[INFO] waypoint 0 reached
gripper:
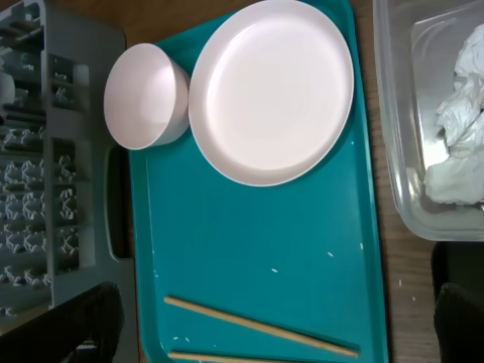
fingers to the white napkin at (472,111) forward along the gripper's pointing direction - 13.8 cm.
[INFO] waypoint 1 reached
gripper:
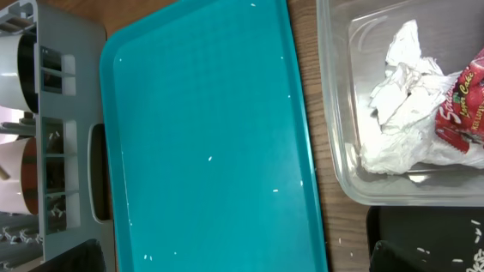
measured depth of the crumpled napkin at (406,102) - 21.8 cm.
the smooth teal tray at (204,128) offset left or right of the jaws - 4.3 cm to the left.
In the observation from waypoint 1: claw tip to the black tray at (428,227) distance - 24.0 cm.
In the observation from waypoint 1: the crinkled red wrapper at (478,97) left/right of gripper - Right.
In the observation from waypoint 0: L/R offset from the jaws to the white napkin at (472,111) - 12.5 cm to the right.
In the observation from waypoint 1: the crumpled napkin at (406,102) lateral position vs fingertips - 13.3 cm to the right.
